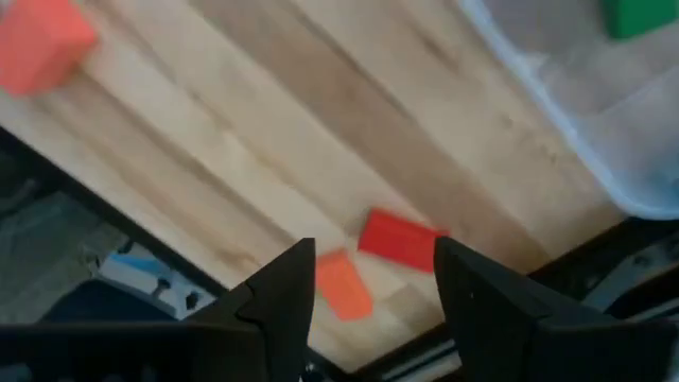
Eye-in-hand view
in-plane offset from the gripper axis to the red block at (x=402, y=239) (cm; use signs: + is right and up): (3, -7)
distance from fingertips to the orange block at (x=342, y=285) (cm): 19
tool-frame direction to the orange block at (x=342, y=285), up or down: down
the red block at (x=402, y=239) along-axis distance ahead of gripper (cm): 13
